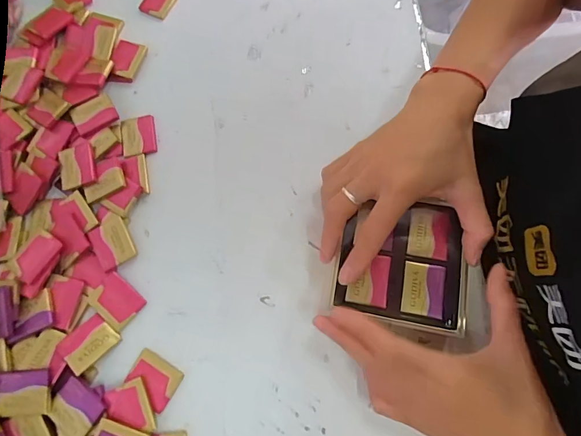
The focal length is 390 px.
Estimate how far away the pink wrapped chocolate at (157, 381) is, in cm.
30.9
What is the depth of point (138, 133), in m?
0.37
